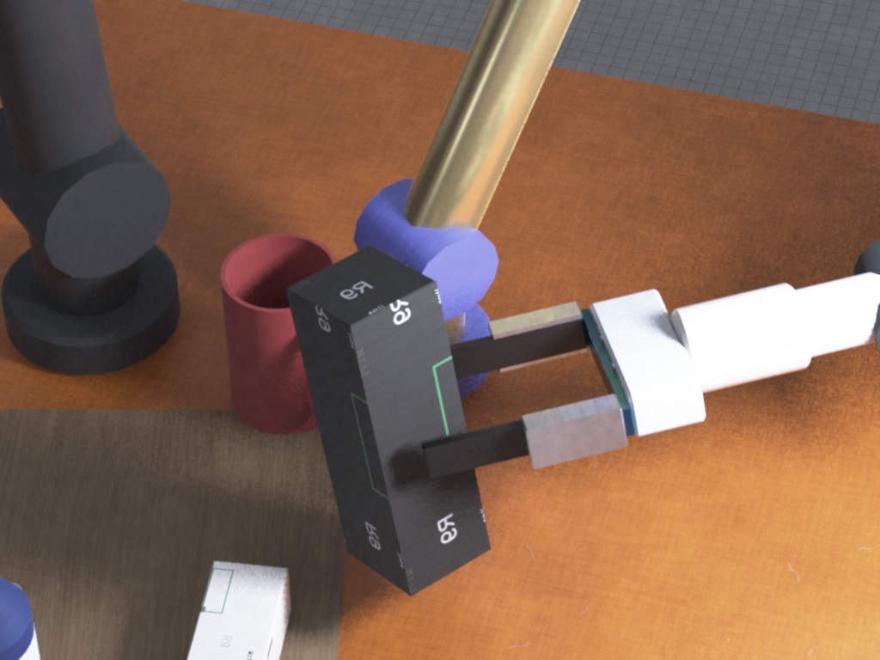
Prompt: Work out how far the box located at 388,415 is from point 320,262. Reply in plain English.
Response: About 0.24 meters, straight-line.

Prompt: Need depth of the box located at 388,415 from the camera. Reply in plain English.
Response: Approximately 1.64 meters.

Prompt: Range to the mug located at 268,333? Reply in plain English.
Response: Around 1.81 meters.

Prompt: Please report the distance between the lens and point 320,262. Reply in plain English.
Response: It's about 1.85 meters away.

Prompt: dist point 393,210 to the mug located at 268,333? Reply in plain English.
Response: About 0.12 meters, straight-line.

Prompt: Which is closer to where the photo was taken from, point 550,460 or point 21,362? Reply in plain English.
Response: The closer one is point 550,460.

